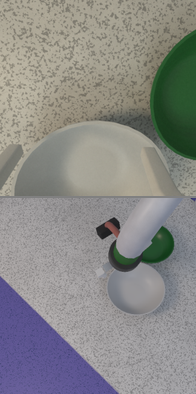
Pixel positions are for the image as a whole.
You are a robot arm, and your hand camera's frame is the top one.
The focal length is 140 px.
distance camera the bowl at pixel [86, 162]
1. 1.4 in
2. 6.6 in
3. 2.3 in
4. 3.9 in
2
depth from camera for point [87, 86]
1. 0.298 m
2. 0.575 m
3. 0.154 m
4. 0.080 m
3
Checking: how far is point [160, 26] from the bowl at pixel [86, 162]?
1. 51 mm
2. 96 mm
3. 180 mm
3
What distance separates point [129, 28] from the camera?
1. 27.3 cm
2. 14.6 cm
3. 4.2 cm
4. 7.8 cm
2
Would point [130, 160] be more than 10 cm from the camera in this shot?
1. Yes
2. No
1
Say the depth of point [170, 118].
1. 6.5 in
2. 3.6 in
1
